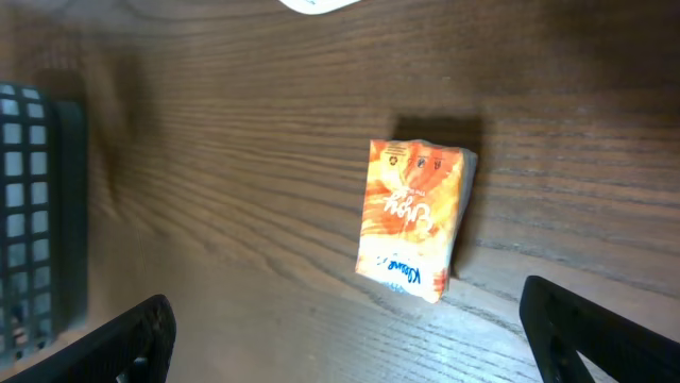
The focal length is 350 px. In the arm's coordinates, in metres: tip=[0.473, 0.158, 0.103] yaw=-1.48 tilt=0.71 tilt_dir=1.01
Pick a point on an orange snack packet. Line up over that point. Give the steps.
Orange snack packet: pixel (421, 171)
Where the gripper would land: (434, 263)
Error right in the picture ≈ -0.007 m
Error up in the picture ≈ 0.043 m
Picture right, in the arm's axes = (cos(yaw), sin(yaw)) = (cos(-1.48), sin(-1.48)) = (0.091, -0.996)
Picture up, in the arm's axes = (-sin(yaw), cos(yaw)) = (0.996, 0.091)
Move = error right × picture right + error up × picture up = -0.007 × (0.091, -0.996) + 0.043 × (0.996, 0.091) = (0.042, 0.011) m
Goal = tip + move = (0.473, 0.158) + (0.042, 0.011) = (0.515, 0.169) m
Distance to move = √(0.042² + 0.011²) = 0.043 m
Lined up before the move (within 0.02 m)? 0.043 ≥ 0.02, so no
